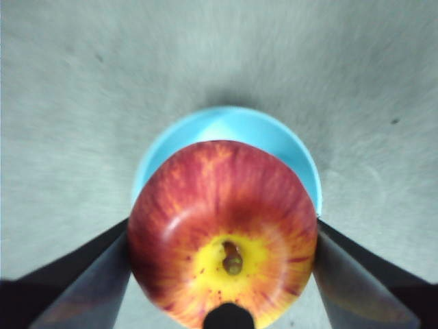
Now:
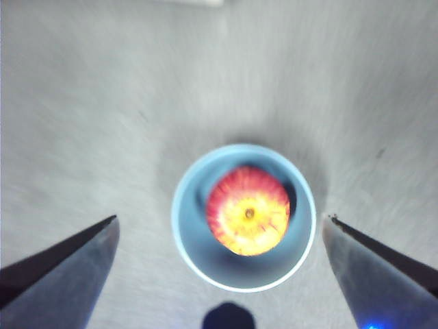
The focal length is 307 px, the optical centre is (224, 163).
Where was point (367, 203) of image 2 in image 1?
[374, 181]
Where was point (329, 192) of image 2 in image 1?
[331, 166]
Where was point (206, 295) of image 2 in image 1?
hidden
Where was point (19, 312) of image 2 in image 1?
on the gripper
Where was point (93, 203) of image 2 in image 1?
[30, 169]
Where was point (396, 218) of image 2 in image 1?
[404, 199]
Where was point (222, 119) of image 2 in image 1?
[204, 67]
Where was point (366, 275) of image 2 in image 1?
on the gripper
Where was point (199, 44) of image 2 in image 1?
out of view
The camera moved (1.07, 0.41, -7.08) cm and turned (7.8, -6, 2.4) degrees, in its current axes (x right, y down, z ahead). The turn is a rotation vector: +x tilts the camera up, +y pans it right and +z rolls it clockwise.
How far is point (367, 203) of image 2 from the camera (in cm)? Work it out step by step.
Match in image 1: (374, 181)
Lens distortion: small
Without the rotation = (374, 181) rotated by (-7.8, 6, -2.4) degrees = (421, 218)
Parallax in x = 421 - 367 = 54 px
Pixels from centre = 421 - 224 = 197 px
Depth = (focal length · move right - pixels from centre · move ahead) / parallax = (307 · 1.07 - 197 · (-7.08)) / 54 = (328.49 - (-1394.76)) / 54 = 1723.25 / 54 = 31.9 cm
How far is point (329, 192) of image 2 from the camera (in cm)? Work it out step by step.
Match in image 1: (331, 166)
Lens distortion: small
Without the rotation = (331, 166) rotated by (-7.8, 6, -2.4) degrees = (371, 204)
Parallax in x = 371 - 329 = 42 px
Pixels from centre = 371 - 224 = 147 px
Depth = (focal length · move right - pixels from centre · move ahead) / parallax = (307 · 1.07 - 147 · (-7.08)) / 42 = (328.49 - (-1040.76)) / 42 = 1369.25 / 42 = 32.6 cm
